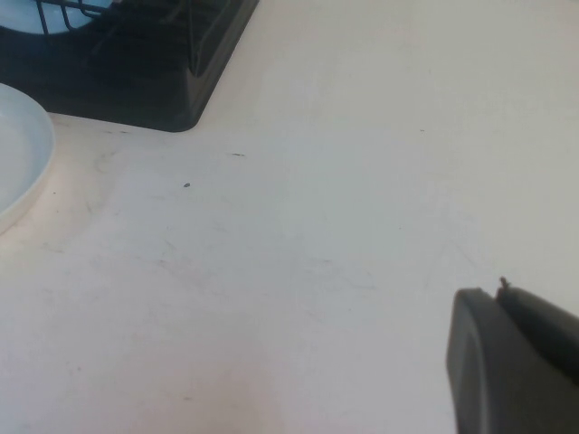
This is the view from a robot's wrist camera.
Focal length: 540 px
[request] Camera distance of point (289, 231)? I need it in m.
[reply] 0.321 m
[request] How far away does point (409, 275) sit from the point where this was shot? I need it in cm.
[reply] 30.2 cm
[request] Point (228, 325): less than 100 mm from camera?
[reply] no
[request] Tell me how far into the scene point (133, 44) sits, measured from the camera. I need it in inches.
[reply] 15.5 in
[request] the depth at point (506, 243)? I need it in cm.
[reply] 32.9 cm
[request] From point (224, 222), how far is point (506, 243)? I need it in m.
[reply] 0.168 m
